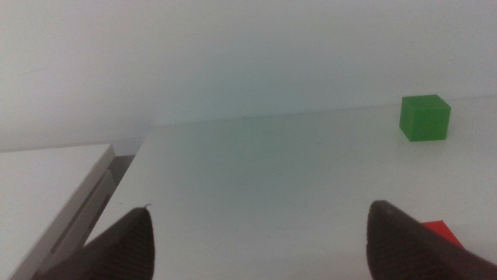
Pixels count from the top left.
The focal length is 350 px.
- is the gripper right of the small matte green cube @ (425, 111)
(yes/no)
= no
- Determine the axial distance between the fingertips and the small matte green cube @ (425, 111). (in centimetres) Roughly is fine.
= 37
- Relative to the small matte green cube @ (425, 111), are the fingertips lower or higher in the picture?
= lower
